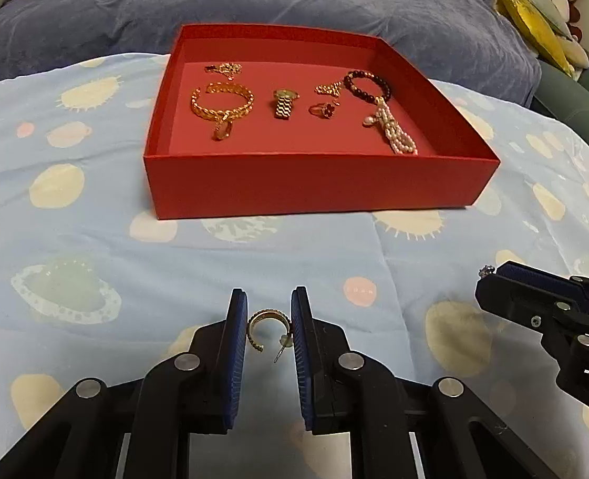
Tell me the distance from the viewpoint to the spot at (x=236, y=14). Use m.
0.623 metres.

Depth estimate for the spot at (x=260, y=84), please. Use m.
0.304 metres.

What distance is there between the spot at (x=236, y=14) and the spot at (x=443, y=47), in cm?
58.8 centimetres.

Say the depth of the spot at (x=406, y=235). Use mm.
214 millimetres.

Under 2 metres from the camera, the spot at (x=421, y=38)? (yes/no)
Yes.

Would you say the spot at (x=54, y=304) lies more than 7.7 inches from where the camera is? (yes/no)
No.

